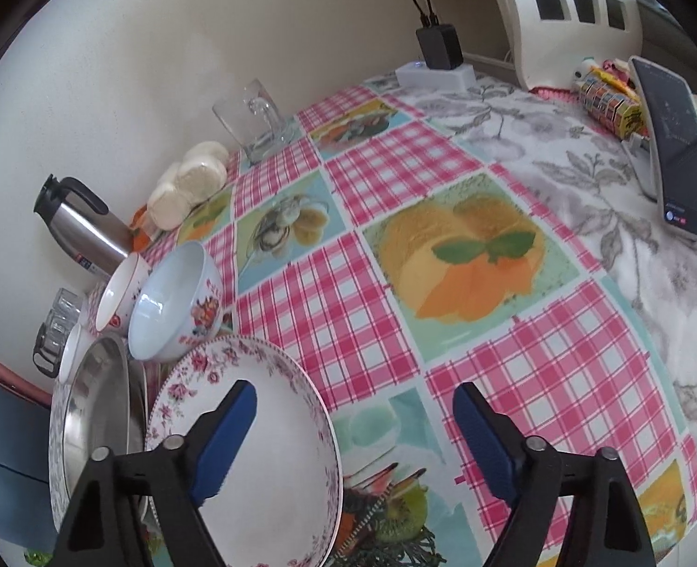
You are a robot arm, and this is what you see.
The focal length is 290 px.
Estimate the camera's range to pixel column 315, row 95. 47.6 cm
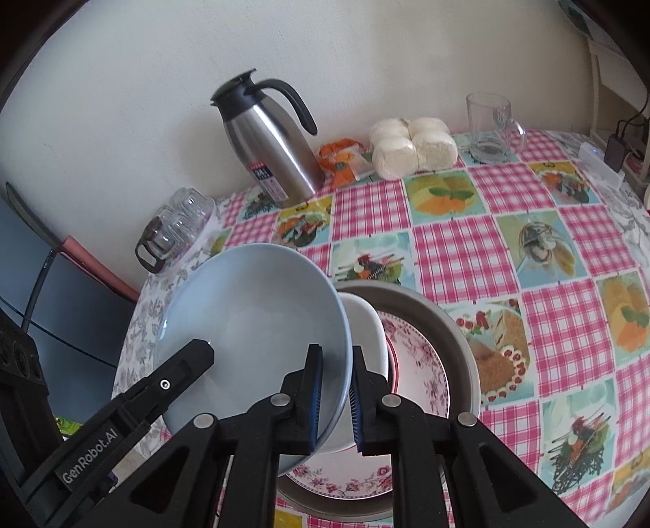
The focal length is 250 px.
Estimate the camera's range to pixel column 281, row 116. 35.5 cm
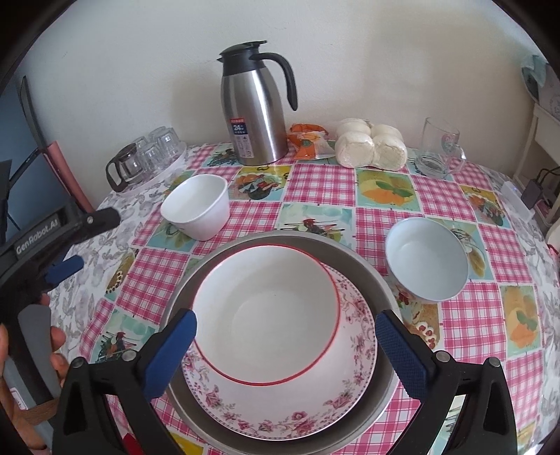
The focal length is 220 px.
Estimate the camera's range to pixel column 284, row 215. 34.3 cm
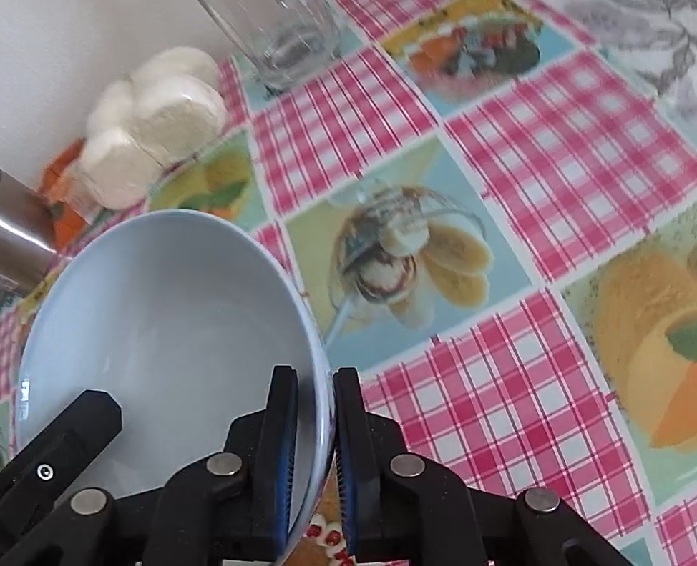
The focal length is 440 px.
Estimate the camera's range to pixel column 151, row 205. 36.2 cm
